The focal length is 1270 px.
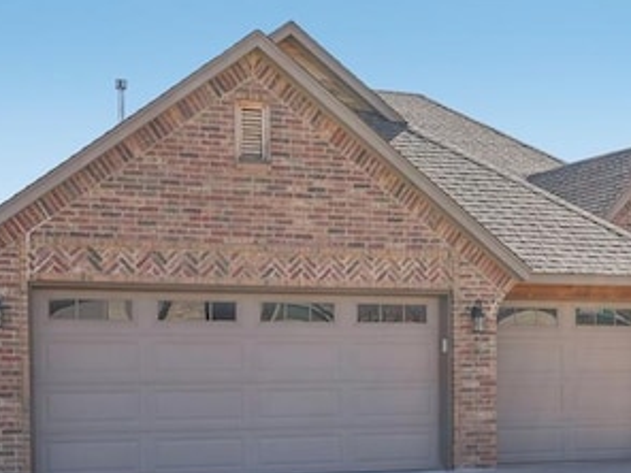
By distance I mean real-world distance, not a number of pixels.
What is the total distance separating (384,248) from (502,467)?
3764 mm

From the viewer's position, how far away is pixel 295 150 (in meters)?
16.9

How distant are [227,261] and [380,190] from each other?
238cm

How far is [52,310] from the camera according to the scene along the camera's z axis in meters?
15.9

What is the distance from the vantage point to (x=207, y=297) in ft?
54.4

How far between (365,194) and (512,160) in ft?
43.2

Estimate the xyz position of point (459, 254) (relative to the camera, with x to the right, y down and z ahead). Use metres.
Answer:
(2.00, 0.25, 17.60)

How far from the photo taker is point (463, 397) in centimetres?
1752

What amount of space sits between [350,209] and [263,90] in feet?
6.45

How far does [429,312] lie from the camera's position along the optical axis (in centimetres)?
1774

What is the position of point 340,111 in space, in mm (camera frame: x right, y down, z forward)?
(331, -1660, 16971)

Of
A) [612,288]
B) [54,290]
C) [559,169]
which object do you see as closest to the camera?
[54,290]

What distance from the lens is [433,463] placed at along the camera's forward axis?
1763 centimetres

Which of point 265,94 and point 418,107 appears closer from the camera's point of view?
point 265,94

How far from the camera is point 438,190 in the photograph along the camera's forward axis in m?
17.3

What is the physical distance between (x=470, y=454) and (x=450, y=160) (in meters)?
5.92

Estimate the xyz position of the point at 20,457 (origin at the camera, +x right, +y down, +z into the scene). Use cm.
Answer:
(-354, 265, 1542)

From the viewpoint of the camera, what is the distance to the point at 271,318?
665 inches

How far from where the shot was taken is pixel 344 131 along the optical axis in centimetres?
1707

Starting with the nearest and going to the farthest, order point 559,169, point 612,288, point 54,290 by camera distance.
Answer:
point 54,290, point 612,288, point 559,169

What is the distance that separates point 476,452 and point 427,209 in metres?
3.48
